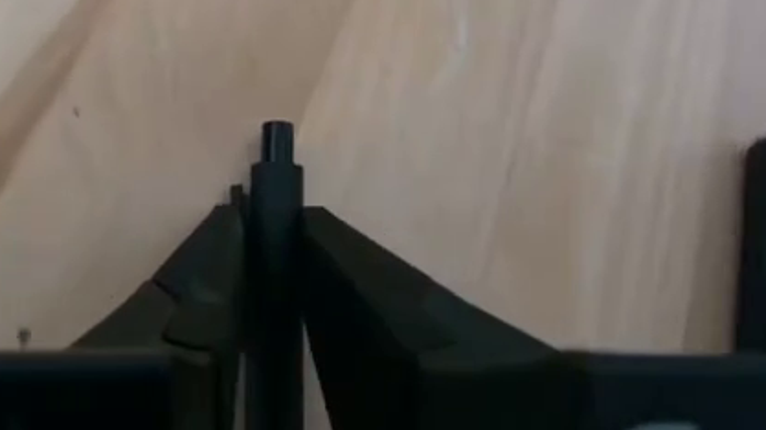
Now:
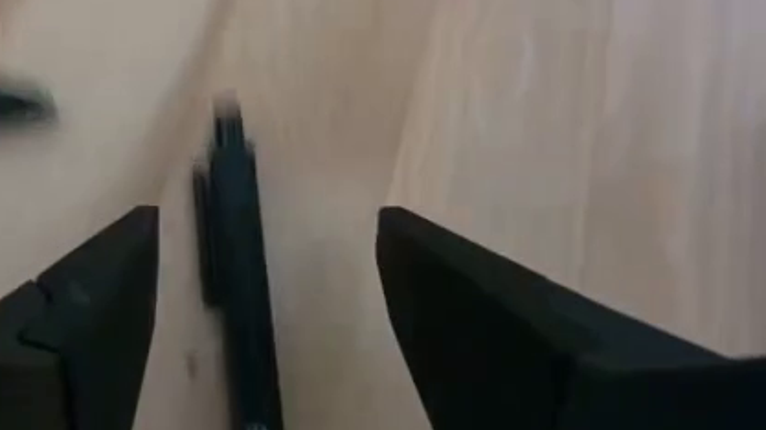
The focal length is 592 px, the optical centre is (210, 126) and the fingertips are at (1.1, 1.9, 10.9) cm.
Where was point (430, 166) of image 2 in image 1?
[331, 147]
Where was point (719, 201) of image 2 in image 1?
[636, 215]
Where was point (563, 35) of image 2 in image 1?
[497, 29]
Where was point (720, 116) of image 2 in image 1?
[652, 131]
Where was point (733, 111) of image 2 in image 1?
[666, 128]
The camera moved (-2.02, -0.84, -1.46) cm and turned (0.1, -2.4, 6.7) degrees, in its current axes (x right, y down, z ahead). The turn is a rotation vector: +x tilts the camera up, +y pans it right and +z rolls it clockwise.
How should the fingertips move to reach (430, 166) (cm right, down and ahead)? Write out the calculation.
Same point in image 1: (331, 147)
Lens distortion: small
With the camera's turn undone = (331, 147) rotated by (-0.1, 2.4, -6.7) degrees = (359, 132)
Parallax in x = 359 - 430 = -71 px
Pixels from centre = 359 - 210 = 149 px
Depth = (focal length · move right - pixels from centre · move ahead) / parallax = (592 · (-2.02) - 149 · (-1.46)) / (-71) = (-1195.84 - (-217.54)) / (-71) = -978.3 / (-71) = 13.8 cm
Right of the camera = (x - centre x) · depth / focal length = (430 - 210) · 13.8 / 592 = 5.1 cm
Down from the camera = (y - centre y) · depth / focal length = (166 - 126) · 13.8 / 592 = 0.9 cm
Offset = (right, down, depth) - fingertips = (5.1, 0.9, 13.8) - (1.1, 1.9, 10.9) = (4.0, -1.0, 2.9) cm
Between the fingers? no
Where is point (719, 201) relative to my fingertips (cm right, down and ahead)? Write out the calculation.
Same point in image 1: (636, 215)
Lens distortion: small
With the camera's turn undone = (636, 215) rotated by (-0.1, 2.4, -6.7) degrees = (683, 166)
Parallax in x = 683 - 719 = -36 px
Pixels from centre = 683 - 210 = 473 px
Depth = (focal length · move right - pixels from centre · move ahead) / parallax = (592 · (-2.02) - 473 · (-1.46)) / (-36) = (-1195.84 - (-690.58)) / (-36) = -505.26 / (-36) = 14.0 cm
Right of the camera ≈ 12.2 cm
Down from the camera ≈ 1.8 cm
Offset = (right, down, depth) - fingertips = (12.2, 1.8, 14.0) - (1.1, 1.9, 10.9) = (11.1, -0.1, 3.1) cm
Between the fingers? no
